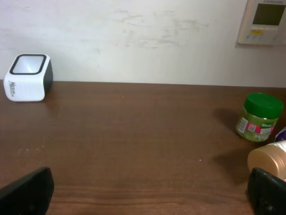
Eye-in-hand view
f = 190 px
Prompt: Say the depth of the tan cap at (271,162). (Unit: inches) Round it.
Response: 9

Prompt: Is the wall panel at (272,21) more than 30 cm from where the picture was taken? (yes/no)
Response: yes

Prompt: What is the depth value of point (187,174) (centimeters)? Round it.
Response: 31

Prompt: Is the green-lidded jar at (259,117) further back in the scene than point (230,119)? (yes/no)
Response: no

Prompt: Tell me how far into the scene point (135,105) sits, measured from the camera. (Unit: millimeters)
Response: 499

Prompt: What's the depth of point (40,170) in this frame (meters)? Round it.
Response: 0.09

